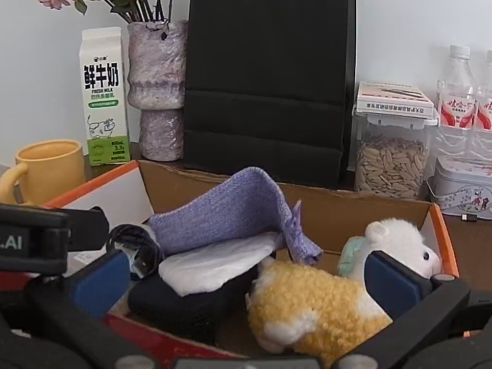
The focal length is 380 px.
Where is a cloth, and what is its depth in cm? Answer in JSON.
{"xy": [203, 269], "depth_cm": 21.9}
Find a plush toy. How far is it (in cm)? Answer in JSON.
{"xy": [311, 310], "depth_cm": 20.5}
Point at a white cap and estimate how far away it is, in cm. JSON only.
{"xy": [456, 50], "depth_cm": 49.2}
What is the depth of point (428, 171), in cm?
52.4
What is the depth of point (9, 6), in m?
0.859
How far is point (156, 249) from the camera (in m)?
0.279
